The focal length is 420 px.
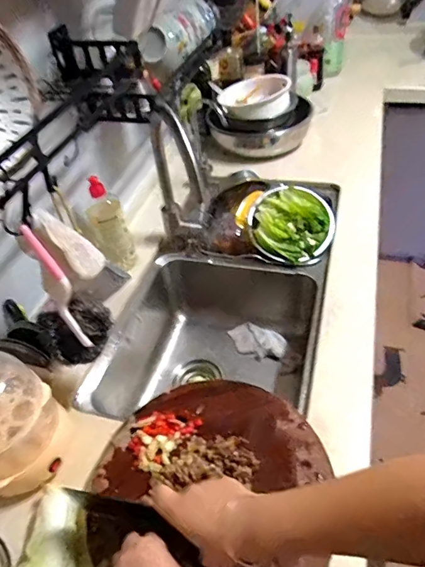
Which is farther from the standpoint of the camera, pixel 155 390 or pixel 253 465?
pixel 155 390

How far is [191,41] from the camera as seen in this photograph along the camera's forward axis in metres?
0.93

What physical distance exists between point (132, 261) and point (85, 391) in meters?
0.30

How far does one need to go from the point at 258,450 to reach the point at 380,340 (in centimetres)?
122.6

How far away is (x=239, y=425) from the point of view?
23.83 inches

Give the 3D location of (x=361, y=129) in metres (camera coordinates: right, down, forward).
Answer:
(0.453, -0.470, 1.292)

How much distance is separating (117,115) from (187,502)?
700 mm

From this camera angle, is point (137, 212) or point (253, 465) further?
point (137, 212)

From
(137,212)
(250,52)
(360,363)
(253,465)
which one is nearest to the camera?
(253,465)

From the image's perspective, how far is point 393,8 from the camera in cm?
172.3

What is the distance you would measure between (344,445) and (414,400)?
3.334 feet

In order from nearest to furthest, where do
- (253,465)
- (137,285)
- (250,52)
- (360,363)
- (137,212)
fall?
(253,465) → (360,363) → (137,285) → (137,212) → (250,52)

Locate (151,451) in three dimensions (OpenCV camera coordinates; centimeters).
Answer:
(-8.4, 23.2, 58.8)

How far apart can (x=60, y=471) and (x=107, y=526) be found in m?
0.12

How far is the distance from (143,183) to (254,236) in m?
0.35

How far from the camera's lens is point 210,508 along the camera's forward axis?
436 mm

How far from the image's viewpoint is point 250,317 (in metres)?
1.01

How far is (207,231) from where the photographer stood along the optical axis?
1.09 m

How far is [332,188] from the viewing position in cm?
108.5

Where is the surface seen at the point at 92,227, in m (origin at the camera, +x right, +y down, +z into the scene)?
(-0.240, -0.113, 0.852)

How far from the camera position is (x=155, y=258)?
966 mm

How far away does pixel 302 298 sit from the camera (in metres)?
0.93

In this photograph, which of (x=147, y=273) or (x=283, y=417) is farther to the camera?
(x=147, y=273)
